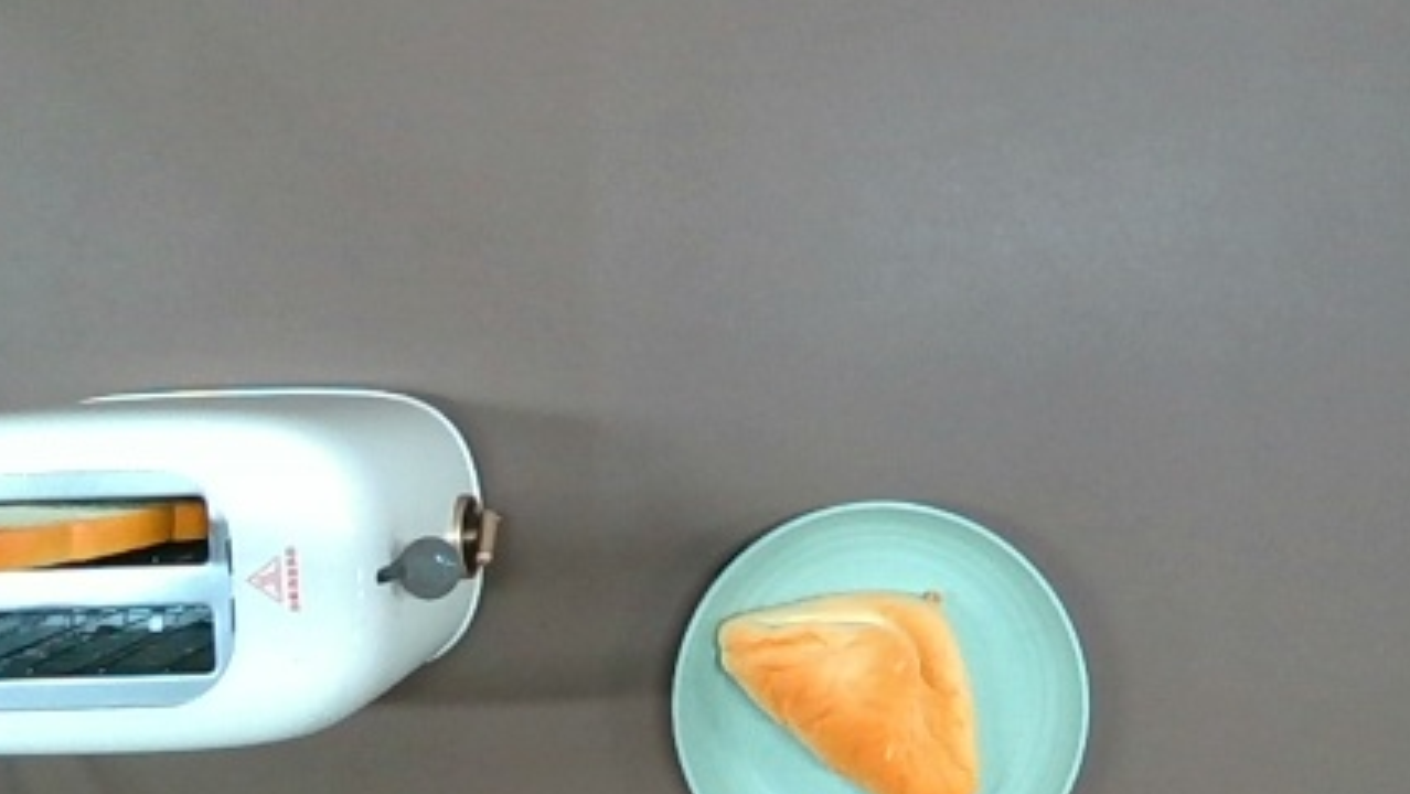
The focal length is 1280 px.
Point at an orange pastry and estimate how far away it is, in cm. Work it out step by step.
Position in the image: (855, 673)
Endpoints: (830, 595), (870, 793)
Size in pixels = √((870 − 830)² + (793 − 595)²) = 202 px
Real size ≈ 9.5 cm
Depth = focal length × real size / size in pixels = 1280 × 9.5 / 202 = 60.2 cm
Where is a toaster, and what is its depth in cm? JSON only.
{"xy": [312, 567], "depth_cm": 47.1}
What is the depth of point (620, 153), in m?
0.63
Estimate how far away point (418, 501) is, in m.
0.53
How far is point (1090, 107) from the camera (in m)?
0.62
